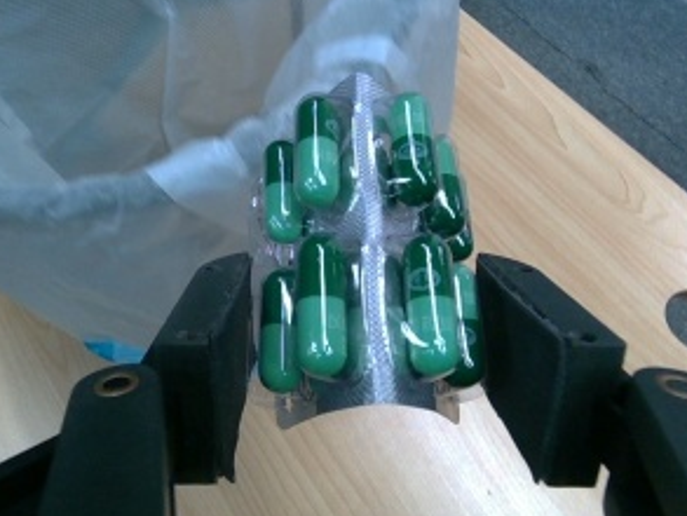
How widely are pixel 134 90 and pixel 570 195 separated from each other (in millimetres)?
359

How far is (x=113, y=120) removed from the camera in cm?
34.5

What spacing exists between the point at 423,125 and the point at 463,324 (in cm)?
3.8

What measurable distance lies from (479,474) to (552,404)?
1.019ft

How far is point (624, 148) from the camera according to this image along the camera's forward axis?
0.467 meters

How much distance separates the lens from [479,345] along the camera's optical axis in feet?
0.290

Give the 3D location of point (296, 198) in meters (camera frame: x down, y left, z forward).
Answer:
(-0.011, 0.009, 0.094)

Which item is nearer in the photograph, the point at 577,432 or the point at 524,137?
the point at 577,432

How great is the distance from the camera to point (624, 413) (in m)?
0.068

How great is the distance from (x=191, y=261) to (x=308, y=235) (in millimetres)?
81

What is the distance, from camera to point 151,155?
38.1cm

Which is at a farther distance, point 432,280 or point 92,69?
point 92,69

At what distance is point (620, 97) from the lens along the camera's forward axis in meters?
1.283

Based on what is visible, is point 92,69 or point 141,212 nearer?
point 141,212

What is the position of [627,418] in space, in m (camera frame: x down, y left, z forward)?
(0.021, -0.037, 0.068)

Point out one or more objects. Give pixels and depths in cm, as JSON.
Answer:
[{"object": "silver blister pack", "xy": [362, 266], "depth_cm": 8.8}]

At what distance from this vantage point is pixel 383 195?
9.4 centimetres

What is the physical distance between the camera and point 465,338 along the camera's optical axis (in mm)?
87
